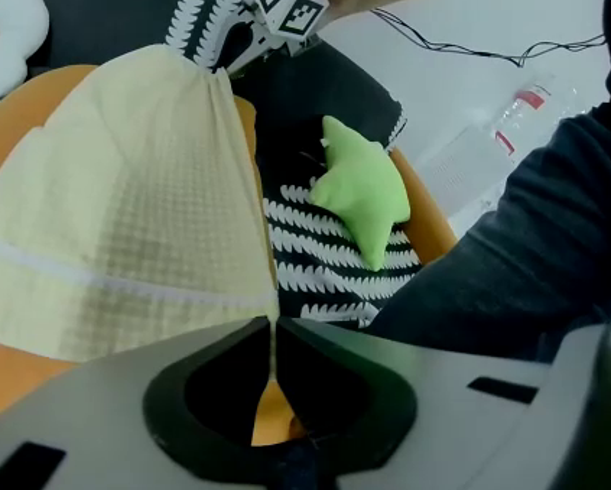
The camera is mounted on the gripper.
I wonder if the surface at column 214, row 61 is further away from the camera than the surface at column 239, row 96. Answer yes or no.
no

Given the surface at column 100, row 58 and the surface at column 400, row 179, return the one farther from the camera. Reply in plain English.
That's the surface at column 400, row 179.

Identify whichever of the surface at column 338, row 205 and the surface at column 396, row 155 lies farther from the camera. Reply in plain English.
The surface at column 396, row 155, by depth.

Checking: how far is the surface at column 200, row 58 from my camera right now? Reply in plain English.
0.30 meters or so.

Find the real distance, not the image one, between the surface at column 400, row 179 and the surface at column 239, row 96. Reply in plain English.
Estimated: 0.43 meters.

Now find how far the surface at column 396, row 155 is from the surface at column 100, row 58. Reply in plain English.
Approximately 0.86 meters.

